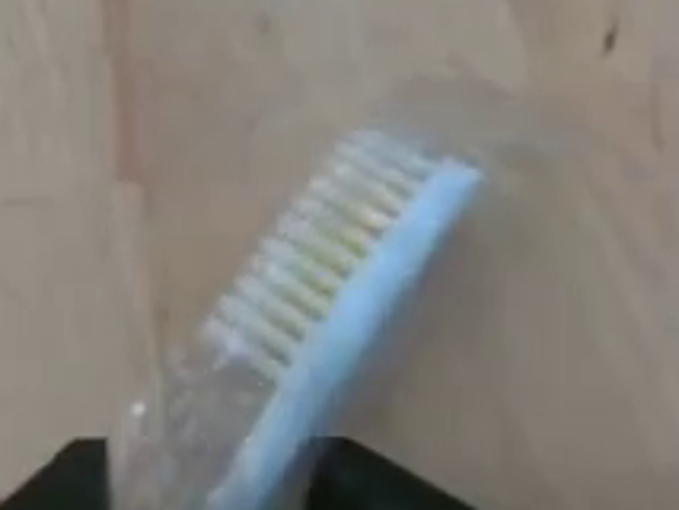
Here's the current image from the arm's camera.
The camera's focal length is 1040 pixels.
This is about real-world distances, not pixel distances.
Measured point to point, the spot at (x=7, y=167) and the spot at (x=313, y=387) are 5.2 centimeters apart.
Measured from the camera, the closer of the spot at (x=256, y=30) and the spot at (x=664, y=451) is the spot at (x=664, y=451).
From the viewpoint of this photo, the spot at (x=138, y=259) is 12.5 centimeters away.
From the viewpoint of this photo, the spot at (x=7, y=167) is 13.1 centimeters away.
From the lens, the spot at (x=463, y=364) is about 11.6 centimeters away.
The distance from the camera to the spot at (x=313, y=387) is 11.2 centimeters.
